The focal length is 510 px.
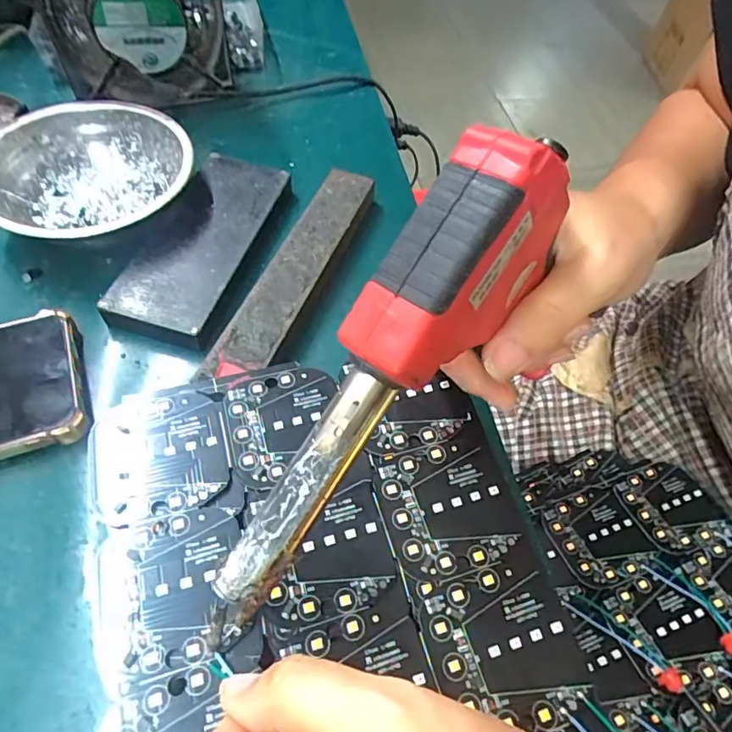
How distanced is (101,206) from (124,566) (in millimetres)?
230

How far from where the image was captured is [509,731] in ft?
0.42

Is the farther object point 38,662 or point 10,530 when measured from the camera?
point 10,530

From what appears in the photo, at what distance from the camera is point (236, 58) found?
449mm

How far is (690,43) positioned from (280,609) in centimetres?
233.6

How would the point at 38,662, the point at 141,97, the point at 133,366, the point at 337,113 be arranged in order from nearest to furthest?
the point at 38,662 < the point at 133,366 < the point at 141,97 < the point at 337,113

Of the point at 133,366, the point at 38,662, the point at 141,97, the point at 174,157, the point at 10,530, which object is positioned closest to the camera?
the point at 38,662

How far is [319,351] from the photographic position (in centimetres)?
29.9

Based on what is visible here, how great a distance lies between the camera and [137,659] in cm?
17.3

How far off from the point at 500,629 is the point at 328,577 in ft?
0.21

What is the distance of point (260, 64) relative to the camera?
458 mm

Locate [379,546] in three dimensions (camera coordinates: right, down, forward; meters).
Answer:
(0.005, 0.070, 0.200)

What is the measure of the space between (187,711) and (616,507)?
255 millimetres

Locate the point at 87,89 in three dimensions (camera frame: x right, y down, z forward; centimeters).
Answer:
(-20.3, -20.2, 37.3)

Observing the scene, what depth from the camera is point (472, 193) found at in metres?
0.15

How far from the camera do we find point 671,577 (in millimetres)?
280

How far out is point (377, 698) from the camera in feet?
0.43

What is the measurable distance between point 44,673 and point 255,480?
0.11 m

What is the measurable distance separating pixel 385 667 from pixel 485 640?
3.7cm

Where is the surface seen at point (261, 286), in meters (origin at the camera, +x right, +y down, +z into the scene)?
(-0.061, -0.046, 0.296)

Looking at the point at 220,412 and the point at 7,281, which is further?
the point at 7,281

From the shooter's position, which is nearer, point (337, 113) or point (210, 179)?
point (210, 179)

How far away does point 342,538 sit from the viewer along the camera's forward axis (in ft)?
0.66
